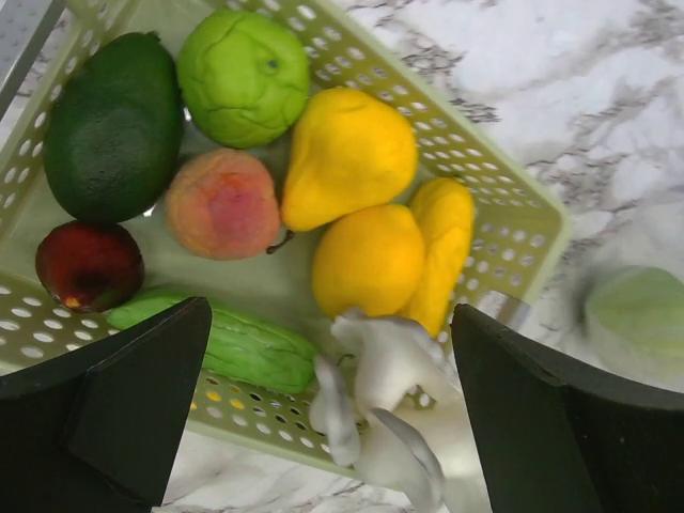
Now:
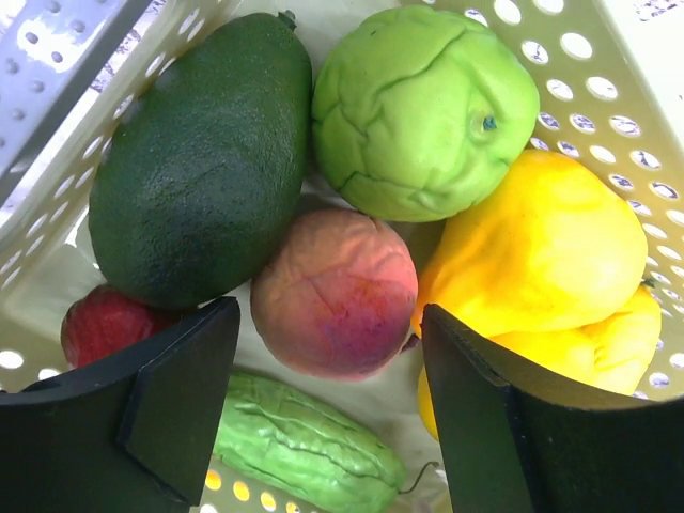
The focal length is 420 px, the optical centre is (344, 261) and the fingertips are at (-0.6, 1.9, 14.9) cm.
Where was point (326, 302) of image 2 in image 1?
[204, 191]
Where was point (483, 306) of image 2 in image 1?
[319, 191]
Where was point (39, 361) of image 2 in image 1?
[21, 294]
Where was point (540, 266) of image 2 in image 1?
[338, 150]
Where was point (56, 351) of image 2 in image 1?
[33, 290]
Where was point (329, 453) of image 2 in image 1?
[250, 333]
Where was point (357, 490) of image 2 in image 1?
[278, 360]
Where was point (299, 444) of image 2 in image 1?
[225, 326]
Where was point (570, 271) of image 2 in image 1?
[357, 149]
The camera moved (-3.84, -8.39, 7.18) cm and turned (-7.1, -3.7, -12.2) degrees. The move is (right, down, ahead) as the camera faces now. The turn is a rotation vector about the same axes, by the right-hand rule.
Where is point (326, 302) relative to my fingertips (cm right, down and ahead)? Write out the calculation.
In image 1: (204, 191)
Lens distortion: small
Corrected for the turn = (204, 191) rotated by (7.1, 3.7, 12.2) degrees = (253, 112)
Disparity in y = 112 - 302 = -190 px
Pixels from centre = 112 - 261 = -149 px
Depth = (focal length × move down - pixels from centre × move ahead) / disparity = (420 × (-8.39) - (-149) × 7.18) / (-190) = (-3523.8 - (-1069.82)) / (-190) = -2453.98 / (-190) = 12.9 cm
Right of the camera = (x - centre x) × depth / focal length = (326 - 344) × 12.9 / 420 = -0.6 cm
Down from the camera = (y - centre y) × depth / focal length = (302 - 261) × 12.9 / 420 = 1.3 cm
From the fingertips = (right, down, depth) - fingertips = (-0.6, 1.3, 12.9) - (-0.6, 1.9, 14.9) = (0.0, -0.6, -2.0) cm
Would the fingertips close on that exact spot? no
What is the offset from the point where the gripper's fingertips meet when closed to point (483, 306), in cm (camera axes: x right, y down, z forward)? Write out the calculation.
In image 1: (319, 191)
Lens distortion: small
Corrected for the turn = (319, 191) rotated by (7.1, 3.7, 12.2) degrees = (367, 136)
Disparity in y = 136 - 306 = -170 px
Pixels from centre = 136 - 261 = -125 px
Depth = (focal length × move down - pixels from centre × move ahead) / disparity = (420 × (-8.39) - (-125) × 7.18) / (-170) = (-3523.8 - (-897.5)) / (-170) = -2626.3 / (-170) = 15.4 cm
Right of the camera = (x - centre x) × depth / focal length = (483 - 344) × 15.4 / 420 = 5.1 cm
Down from the camera = (y - centre y) × depth / focal length = (306 - 261) × 15.4 / 420 = 1.6 cm
From the fingertips = (right, down, depth) - fingertips = (5.1, 1.6, 15.4) - (-0.6, 1.9, 14.9) = (5.7, -0.3, 0.5) cm
Would the fingertips close on that exact spot? no
